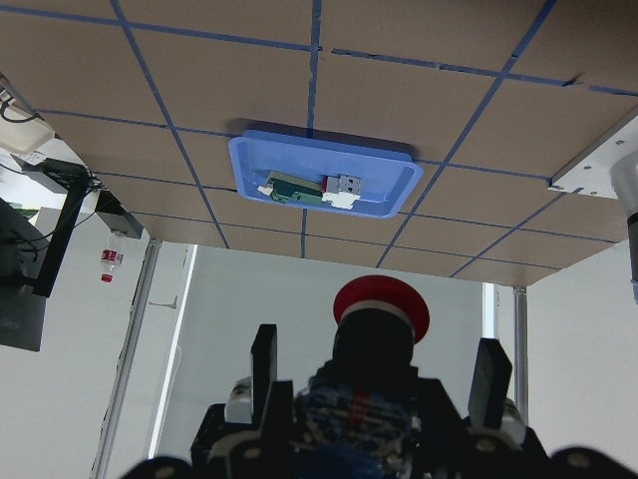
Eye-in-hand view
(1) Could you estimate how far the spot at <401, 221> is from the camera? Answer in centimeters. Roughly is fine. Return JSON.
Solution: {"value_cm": 108}
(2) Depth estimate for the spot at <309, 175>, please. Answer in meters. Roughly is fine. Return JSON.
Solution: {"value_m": 0.91}
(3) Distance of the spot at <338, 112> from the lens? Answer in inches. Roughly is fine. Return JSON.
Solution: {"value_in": 28}
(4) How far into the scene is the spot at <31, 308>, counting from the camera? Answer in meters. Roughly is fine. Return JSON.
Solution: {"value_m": 1.26}
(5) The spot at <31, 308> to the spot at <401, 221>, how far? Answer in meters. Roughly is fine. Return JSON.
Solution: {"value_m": 1.02}
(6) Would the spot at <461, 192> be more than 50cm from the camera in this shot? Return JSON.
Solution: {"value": true}
